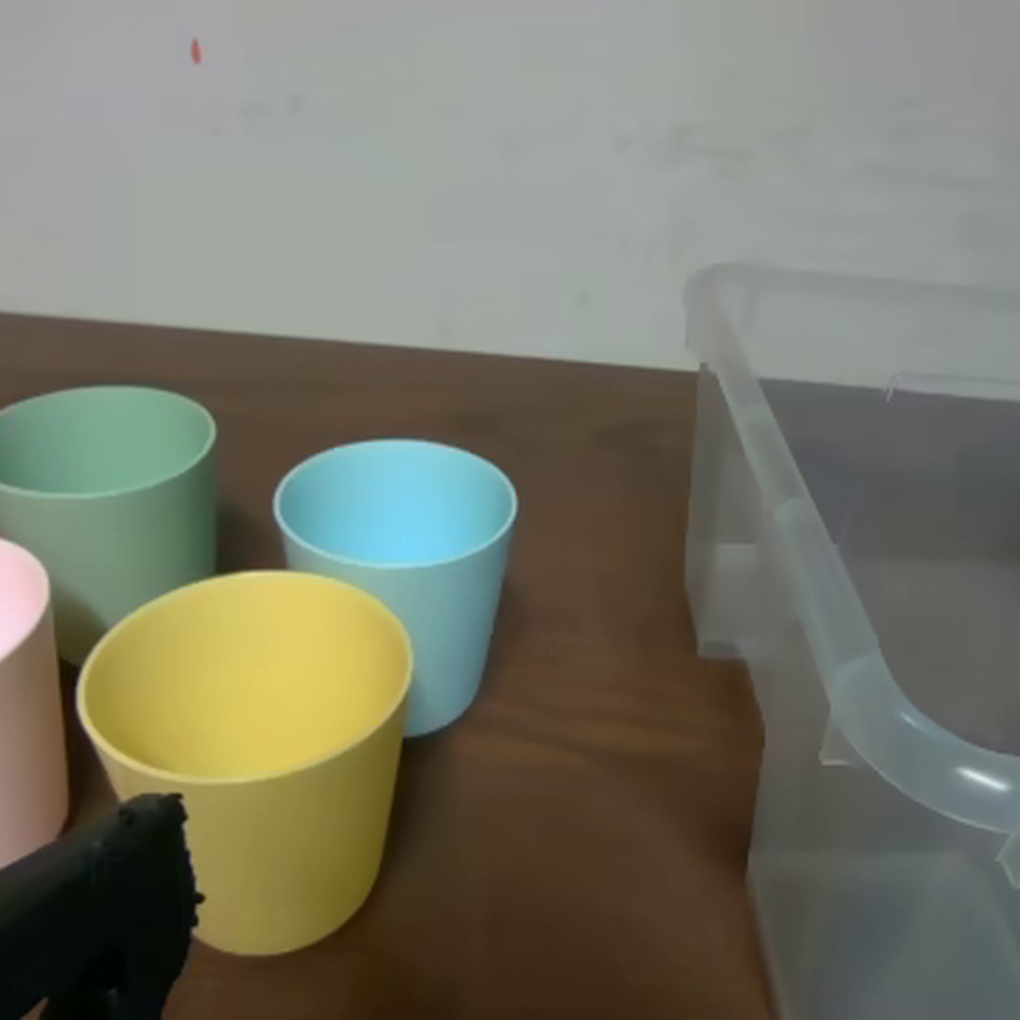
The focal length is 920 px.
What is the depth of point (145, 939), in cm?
8.6
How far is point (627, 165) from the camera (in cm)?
54.9
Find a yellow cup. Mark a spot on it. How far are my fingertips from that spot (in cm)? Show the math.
Where the fingertips would meet: at (602, 838), depth ≈ 9.5 cm
Yellow cup: at (253, 740), depth ≈ 27.6 cm
Ahead = object depth − fingertip depth = 27.6 − 9.5 = 18.1 cm
Right of the fingertips ≈ -10.7 cm
Down from the fingertips ≈ 3.5 cm
Straight-line distance = √(ahead² + right² + down²) = √(18.1² + (-10.7)² + 3.5²) = 21.3 cm
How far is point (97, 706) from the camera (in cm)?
22.4
